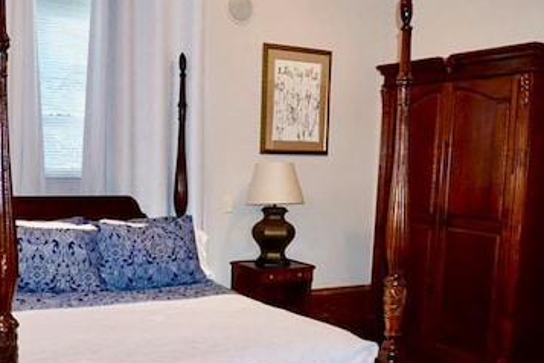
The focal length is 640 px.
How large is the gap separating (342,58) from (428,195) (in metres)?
1.42

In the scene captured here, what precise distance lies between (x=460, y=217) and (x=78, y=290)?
2.26 metres

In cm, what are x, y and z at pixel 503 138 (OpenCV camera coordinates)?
(130, -24, 366)

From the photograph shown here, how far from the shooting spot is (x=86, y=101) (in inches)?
156

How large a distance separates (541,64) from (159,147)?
228 cm

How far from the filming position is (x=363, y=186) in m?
5.17

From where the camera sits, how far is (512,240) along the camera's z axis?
11.7 ft

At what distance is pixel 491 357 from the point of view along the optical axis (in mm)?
3636

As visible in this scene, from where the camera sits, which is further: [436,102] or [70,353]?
[436,102]

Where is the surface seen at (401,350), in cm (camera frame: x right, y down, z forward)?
(52, 67, 254)

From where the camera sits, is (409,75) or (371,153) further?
(371,153)

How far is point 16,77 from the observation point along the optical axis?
373cm

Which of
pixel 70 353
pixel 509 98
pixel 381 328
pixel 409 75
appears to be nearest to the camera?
pixel 70 353

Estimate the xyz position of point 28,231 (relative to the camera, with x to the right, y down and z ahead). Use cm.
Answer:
(-124, 25, 322)

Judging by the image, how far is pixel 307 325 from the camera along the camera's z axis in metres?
2.68

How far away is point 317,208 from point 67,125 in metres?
1.97

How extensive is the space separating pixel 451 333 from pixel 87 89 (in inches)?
106

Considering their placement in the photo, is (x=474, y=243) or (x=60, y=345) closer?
(x=60, y=345)

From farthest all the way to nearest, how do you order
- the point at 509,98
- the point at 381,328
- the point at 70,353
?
the point at 381,328, the point at 509,98, the point at 70,353

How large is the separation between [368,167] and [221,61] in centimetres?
149

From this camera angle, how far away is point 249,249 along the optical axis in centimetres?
462

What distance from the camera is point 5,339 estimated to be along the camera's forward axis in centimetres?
180

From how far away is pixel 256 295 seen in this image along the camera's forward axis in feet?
13.7
